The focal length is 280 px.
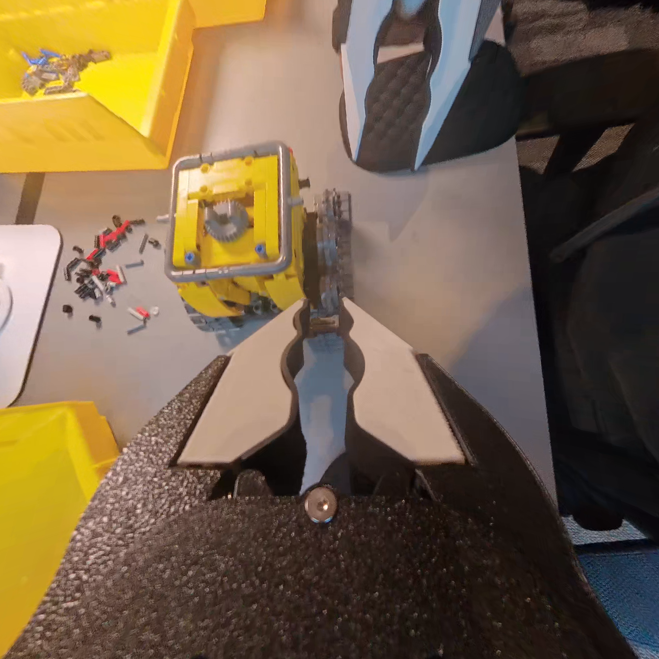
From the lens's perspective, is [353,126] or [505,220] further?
[505,220]

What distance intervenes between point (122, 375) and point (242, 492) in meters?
0.319

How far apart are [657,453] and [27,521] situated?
0.554 m

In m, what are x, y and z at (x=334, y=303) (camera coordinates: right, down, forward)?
(0.004, -0.021, 0.223)

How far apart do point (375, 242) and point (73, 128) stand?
0.332 metres

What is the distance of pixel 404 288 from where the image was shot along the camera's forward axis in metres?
0.275

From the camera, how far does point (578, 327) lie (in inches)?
8.95

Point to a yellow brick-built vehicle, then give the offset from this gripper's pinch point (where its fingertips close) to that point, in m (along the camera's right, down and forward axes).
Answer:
(235, 231), offset (-0.061, -0.049, 0.028)

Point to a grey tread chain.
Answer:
(333, 249)

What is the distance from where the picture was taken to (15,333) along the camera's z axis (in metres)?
0.325

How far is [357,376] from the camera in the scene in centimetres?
10.5

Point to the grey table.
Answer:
(446, 285)

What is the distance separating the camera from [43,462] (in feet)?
0.954

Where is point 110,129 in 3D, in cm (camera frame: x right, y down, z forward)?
(-22.4, -20.4, 28.2)

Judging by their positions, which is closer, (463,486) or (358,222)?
(463,486)

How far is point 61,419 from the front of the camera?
9.94 inches

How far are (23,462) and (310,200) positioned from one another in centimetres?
39.7

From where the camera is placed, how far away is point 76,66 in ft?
1.276

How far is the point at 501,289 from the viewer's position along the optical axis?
26.1 centimetres
